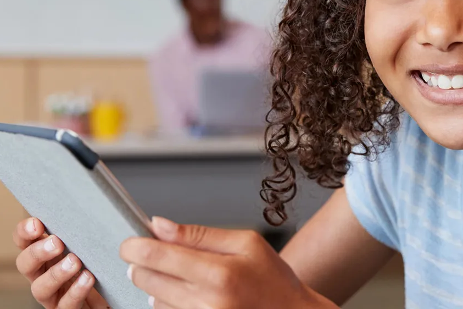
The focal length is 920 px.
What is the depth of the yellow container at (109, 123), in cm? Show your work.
Opposite edges: (107, 99), (107, 141)
Physical size ≈ 16.5 cm
Size in pixels = 141 − 99 = 42 px
Distance from the camera = focal length × physical size ÷ size in pixels = 920 × 16.5 ÷ 42 = 361.4 cm
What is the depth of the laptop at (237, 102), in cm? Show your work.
Opposite edges: (198, 103), (269, 103)
Physical size ≈ 27.3 cm
Size in pixels = 269 − 198 = 71 px
Distance from the camera = focal length × physical size ÷ size in pixels = 920 × 27.3 ÷ 71 = 353.7 cm
